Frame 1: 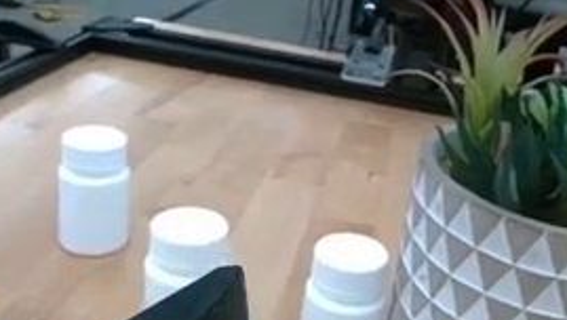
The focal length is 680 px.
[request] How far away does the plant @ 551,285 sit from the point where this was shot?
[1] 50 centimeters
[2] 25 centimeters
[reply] 2
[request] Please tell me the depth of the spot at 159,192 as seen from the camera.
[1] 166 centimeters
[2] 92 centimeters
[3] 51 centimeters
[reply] 3
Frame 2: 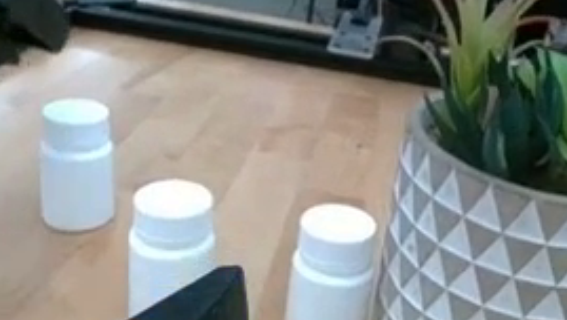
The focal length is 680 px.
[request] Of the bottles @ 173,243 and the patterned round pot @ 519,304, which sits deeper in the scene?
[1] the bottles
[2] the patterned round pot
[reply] 1
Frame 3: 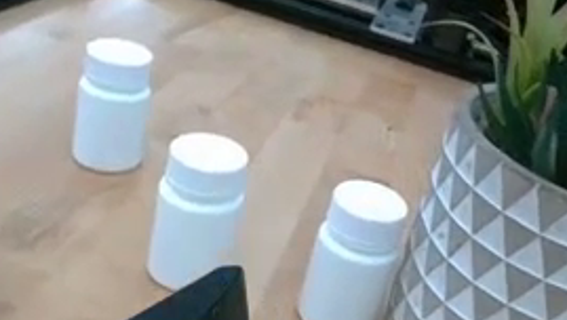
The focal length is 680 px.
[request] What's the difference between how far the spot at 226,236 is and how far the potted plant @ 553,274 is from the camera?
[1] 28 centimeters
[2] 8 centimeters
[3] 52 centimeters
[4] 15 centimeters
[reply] 2
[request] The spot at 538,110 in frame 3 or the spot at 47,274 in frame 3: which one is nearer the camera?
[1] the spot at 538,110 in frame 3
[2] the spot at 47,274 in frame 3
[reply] 1
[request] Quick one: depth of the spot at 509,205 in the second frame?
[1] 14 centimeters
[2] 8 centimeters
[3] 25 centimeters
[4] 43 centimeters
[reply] 3
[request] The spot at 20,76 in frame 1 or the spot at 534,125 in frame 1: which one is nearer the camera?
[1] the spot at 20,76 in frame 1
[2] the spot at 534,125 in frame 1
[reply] 2
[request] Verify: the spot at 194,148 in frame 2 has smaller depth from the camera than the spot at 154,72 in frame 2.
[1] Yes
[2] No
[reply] 1
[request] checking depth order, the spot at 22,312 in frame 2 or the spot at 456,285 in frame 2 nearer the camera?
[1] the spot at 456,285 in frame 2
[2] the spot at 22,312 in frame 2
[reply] 1
